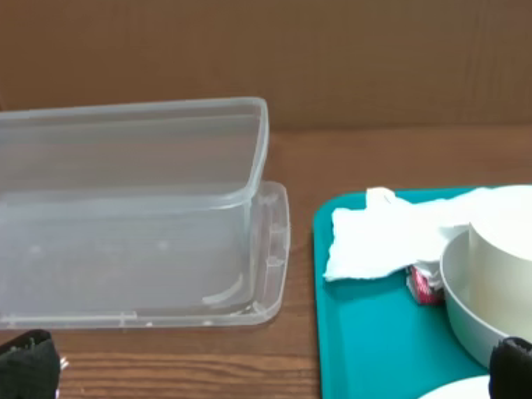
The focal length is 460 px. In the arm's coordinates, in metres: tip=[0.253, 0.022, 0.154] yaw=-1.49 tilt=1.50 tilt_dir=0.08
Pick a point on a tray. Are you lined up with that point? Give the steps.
Tray: pixel (391, 353)
Going straight down, the gripper lands: below the image
Offset right in the image ≈ 0.065 m
Offset up in the image ≈ 0.133 m
Image right, in the arm's axes = (cos(yaw), sin(yaw)) = (cos(-1.49), sin(-1.49)) = (0.081, -0.997)
Image up, in the arm's axes = (-sin(yaw), cos(yaw)) = (0.997, 0.081)
Move = offset right × image right + offset up × image up = 0.065 × (0.081, -0.997) + 0.133 × (0.997, 0.081) = (0.138, -0.054) m
Goal = tip + move = (0.253, 0.022) + (0.138, -0.054) = (0.391, -0.032) m
Distance to move = √(0.138² + (-0.054)²) = 0.148 m
Lined up (within 0.02 m)? 0.148 ≥ 0.02, so no
